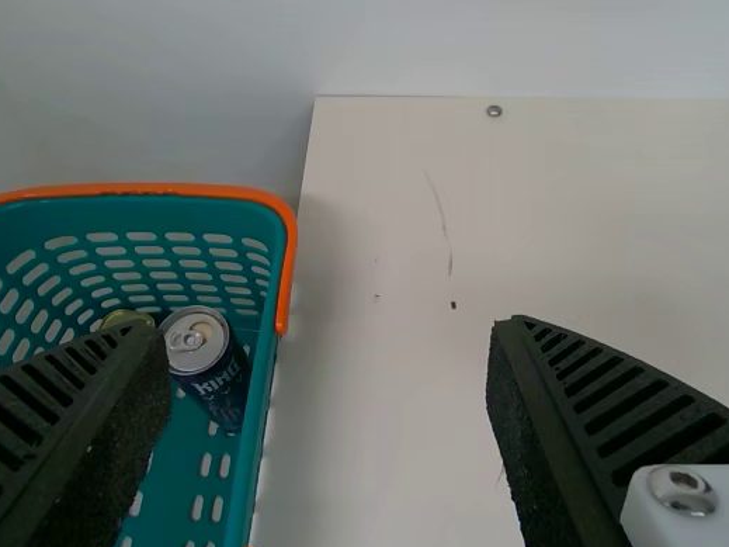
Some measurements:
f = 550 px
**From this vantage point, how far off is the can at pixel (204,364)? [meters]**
0.382

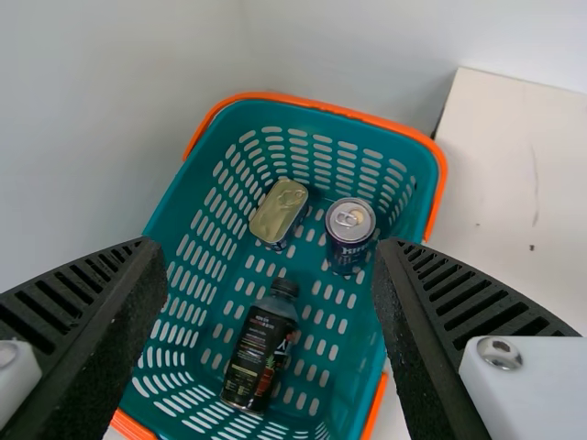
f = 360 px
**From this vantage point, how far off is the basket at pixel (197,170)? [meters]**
0.399

